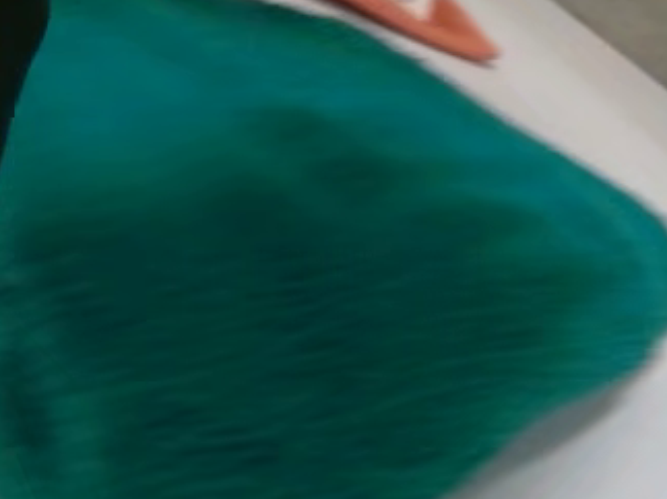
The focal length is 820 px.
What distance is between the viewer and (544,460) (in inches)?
8.54

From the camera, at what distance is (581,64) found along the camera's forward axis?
59.0cm

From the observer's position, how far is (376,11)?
42.2cm

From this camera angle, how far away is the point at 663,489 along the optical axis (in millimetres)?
231

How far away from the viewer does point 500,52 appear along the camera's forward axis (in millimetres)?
506

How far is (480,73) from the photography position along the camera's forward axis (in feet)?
1.47

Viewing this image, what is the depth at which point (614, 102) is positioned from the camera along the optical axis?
0.55 metres

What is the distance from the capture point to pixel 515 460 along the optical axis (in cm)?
21.2
